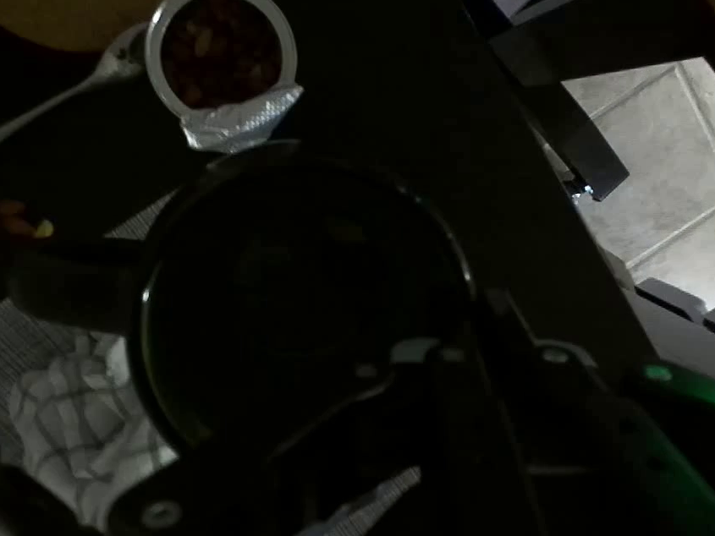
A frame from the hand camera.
pixel [90, 37] camera depth: 39.5 cm
estimated depth of pixel [129, 121]: 41.5 cm
which farther pixel [343, 401] vs pixel [531, 507]: pixel [343, 401]
pixel [439, 56] distance from pixel [129, 121]: 21.5 cm
pixel [439, 56] depth estimate: 42.8 cm
spatial distance pixel [393, 142] to pixel [343, 401]: 34.8 cm
pixel [393, 142] distance to camera: 43.7 cm
